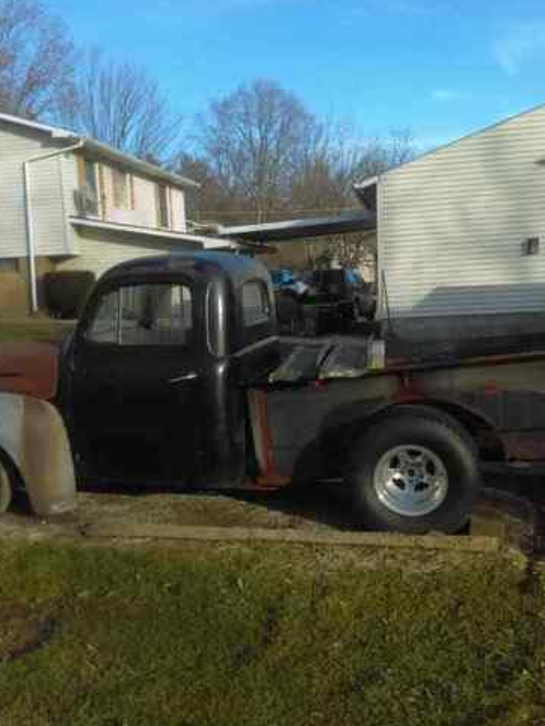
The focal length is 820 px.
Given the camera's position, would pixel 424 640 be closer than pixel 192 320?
Yes

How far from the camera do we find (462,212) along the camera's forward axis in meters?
19.6

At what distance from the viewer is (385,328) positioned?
58.5 ft

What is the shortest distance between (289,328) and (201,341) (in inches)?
246

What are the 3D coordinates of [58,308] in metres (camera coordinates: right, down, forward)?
(-6.58, -1.67, 24.89)

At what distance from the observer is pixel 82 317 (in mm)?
5806

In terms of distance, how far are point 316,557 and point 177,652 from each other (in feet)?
4.26

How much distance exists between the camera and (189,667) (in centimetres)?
364

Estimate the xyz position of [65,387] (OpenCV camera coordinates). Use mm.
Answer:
(-1470, 172, 5753)

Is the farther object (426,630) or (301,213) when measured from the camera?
(301,213)

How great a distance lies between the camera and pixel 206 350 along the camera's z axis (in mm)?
5439

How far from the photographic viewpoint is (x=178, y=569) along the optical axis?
15.6 ft

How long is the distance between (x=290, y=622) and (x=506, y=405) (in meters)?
2.00

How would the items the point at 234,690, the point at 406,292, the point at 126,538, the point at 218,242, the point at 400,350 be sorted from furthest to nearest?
1. the point at 218,242
2. the point at 406,292
3. the point at 400,350
4. the point at 126,538
5. the point at 234,690

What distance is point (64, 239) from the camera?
25.1 metres

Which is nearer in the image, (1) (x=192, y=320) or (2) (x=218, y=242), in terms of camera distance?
(1) (x=192, y=320)

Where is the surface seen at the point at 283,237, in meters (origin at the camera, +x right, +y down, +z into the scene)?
(0.40, -4.86, 31.84)

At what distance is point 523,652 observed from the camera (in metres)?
3.67

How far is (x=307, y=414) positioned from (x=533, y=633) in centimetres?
205

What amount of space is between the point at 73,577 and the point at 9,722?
4.90ft

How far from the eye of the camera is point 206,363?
5422 mm

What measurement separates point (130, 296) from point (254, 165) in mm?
60217

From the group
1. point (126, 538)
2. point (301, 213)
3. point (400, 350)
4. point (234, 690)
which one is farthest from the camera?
point (301, 213)
